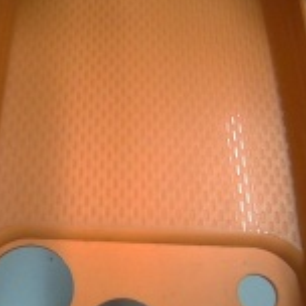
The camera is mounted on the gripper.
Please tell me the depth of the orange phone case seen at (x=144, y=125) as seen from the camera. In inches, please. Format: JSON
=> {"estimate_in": 3.6}
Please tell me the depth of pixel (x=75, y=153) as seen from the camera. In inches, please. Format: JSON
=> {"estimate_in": 3.4}
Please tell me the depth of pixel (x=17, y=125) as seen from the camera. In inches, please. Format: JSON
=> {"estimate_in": 3.4}
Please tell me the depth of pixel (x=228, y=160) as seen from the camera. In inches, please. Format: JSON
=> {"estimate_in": 3.5}
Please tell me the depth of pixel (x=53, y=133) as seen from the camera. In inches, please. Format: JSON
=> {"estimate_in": 3.4}
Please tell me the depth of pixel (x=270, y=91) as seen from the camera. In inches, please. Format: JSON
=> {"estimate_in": 3.9}
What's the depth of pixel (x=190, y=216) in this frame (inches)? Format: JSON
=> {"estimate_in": 3.3}
